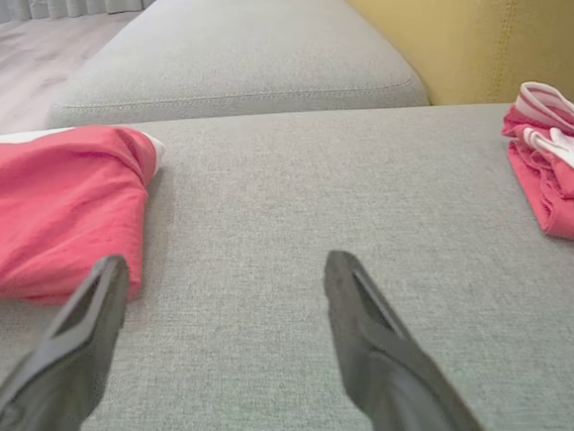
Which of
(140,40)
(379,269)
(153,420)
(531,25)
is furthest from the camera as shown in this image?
(140,40)

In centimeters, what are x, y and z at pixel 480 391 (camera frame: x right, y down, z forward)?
(7.6, 7.0, 20.1)

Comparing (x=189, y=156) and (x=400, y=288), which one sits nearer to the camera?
(x=400, y=288)

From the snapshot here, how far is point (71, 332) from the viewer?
0.078m

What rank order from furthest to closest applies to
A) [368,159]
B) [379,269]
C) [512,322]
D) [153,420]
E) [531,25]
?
[531,25] → [368,159] → [379,269] → [512,322] → [153,420]

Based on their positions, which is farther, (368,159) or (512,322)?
(368,159)

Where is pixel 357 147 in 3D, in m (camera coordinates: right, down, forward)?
(0.052, -0.051, 0.382)

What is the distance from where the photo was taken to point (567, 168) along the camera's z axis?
307 mm

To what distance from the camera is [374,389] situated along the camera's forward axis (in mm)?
85

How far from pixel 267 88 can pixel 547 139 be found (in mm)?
404

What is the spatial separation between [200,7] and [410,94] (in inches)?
23.97

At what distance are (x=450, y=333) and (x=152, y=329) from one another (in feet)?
0.438

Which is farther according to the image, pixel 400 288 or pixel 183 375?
pixel 400 288

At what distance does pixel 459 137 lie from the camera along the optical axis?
15.79 inches

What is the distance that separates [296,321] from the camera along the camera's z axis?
0.740 ft

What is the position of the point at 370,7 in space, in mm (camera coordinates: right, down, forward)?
(183, -466, 1140)

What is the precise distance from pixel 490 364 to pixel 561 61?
1.674 ft

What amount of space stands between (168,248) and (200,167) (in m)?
0.097

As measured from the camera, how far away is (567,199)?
29.8 cm

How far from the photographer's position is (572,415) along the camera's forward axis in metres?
0.195

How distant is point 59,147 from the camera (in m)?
0.257

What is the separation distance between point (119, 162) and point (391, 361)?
0.222 m

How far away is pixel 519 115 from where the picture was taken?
377mm
